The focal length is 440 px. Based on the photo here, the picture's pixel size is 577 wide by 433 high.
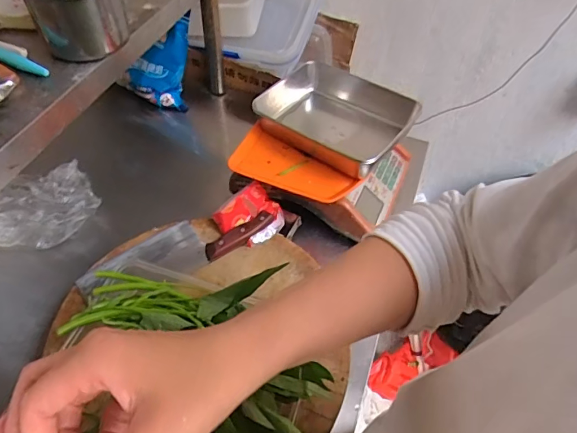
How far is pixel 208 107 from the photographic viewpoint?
1.032 m

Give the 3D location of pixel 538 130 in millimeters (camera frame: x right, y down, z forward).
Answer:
(670, -232, 1170)

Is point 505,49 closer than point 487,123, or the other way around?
point 505,49

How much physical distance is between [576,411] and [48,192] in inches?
31.91

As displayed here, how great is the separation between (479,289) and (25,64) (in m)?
0.608

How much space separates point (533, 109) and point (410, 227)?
101.1 centimetres

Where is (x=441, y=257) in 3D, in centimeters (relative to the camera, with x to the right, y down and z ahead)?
(11.2, 3.0, 32.2)

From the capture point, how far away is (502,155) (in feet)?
4.122

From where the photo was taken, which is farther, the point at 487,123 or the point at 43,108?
the point at 487,123

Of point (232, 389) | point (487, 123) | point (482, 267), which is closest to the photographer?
point (232, 389)

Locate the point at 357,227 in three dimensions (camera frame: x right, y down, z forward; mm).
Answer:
(120, 19, 763)

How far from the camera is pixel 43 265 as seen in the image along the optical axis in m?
0.801

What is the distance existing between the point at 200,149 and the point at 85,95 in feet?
1.735

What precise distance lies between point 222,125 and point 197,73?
0.156 m

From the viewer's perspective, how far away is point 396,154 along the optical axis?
2.810 ft

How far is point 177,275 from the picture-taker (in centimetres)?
61.6

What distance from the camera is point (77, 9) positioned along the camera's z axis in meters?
0.574

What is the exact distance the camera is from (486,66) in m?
1.103

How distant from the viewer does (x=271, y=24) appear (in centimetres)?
106.1

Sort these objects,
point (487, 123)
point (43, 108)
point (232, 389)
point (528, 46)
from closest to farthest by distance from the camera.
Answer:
1. point (232, 389)
2. point (43, 108)
3. point (528, 46)
4. point (487, 123)

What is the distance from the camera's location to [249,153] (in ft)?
2.460

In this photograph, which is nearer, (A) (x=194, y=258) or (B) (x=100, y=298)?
(B) (x=100, y=298)

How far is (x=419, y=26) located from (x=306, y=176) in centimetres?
65.7
